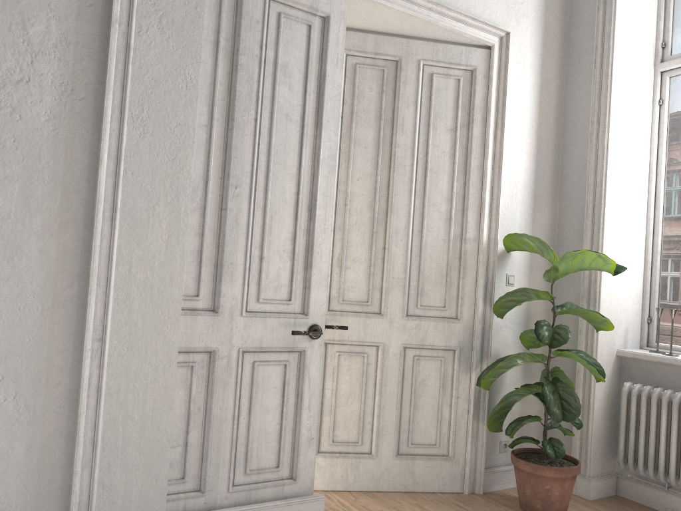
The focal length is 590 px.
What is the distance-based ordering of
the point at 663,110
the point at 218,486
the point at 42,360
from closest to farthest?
1. the point at 42,360
2. the point at 218,486
3. the point at 663,110

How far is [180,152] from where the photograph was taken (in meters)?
2.71

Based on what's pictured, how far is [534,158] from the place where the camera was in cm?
396

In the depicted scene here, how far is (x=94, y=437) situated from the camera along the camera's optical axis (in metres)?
2.51

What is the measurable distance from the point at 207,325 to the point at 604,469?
8.98 ft

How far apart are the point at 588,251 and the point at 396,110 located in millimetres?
1413

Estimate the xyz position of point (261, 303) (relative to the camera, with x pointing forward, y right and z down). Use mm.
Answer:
(2967, -400, 217)

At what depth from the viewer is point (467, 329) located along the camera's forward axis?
145 inches

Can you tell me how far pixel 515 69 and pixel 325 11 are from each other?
1.43m

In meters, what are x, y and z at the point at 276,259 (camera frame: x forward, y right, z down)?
(3.01, -0.33, 0.00)

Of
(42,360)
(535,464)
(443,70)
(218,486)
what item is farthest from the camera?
(443,70)

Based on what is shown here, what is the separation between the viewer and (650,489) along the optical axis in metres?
3.66

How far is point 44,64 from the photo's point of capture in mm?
2411

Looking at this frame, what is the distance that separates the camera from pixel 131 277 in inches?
102

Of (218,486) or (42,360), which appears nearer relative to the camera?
(42,360)

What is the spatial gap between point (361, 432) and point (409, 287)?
3.06ft

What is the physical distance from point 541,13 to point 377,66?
127 centimetres

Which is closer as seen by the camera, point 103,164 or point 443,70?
point 103,164

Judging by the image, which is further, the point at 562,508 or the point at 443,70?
the point at 443,70

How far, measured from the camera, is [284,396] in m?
3.03

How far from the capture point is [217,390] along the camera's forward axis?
111 inches

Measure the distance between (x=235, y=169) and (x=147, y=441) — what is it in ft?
4.33

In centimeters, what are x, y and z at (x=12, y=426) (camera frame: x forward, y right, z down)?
(236, -131, 66)
